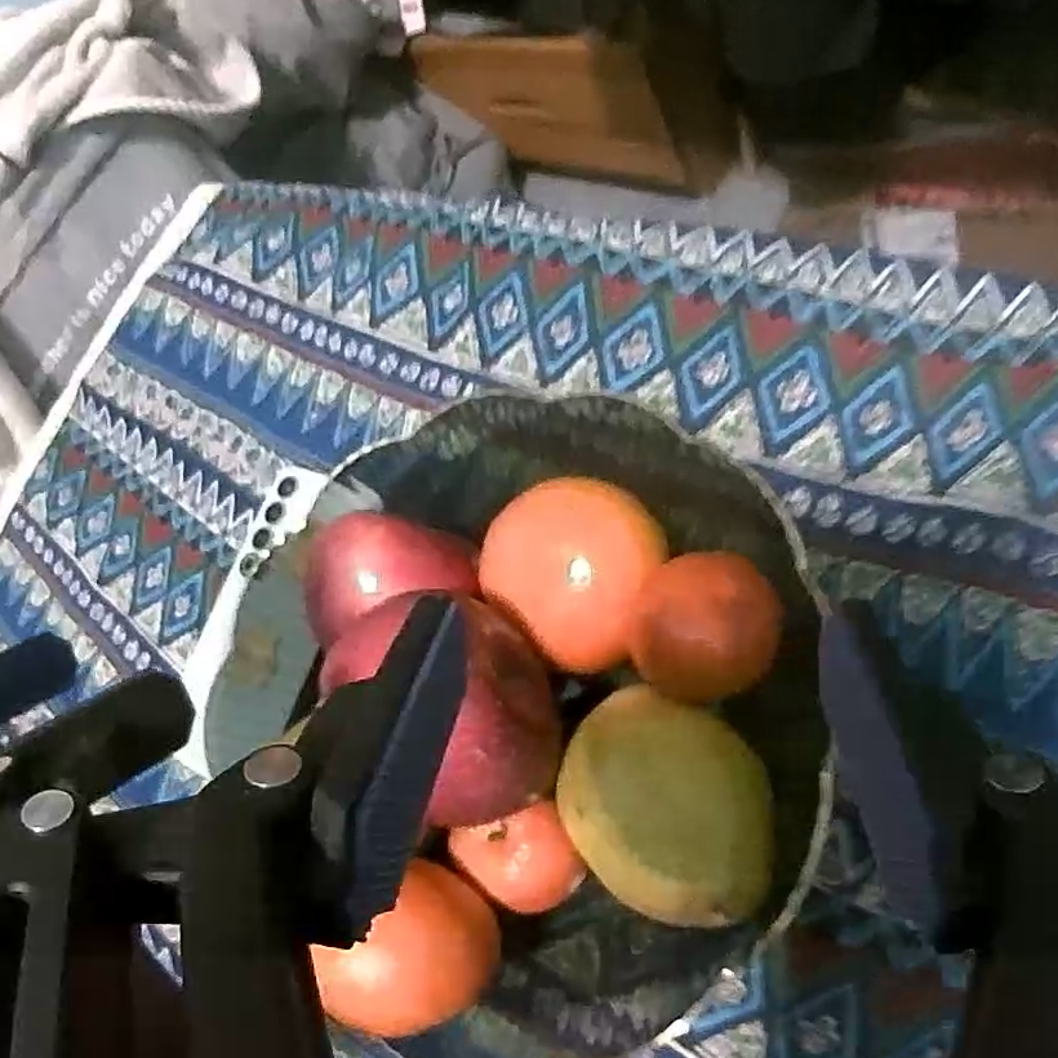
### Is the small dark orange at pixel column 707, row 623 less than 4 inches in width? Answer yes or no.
Yes.

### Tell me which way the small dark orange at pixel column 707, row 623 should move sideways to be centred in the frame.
Left.

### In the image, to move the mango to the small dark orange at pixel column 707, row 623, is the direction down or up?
Up.

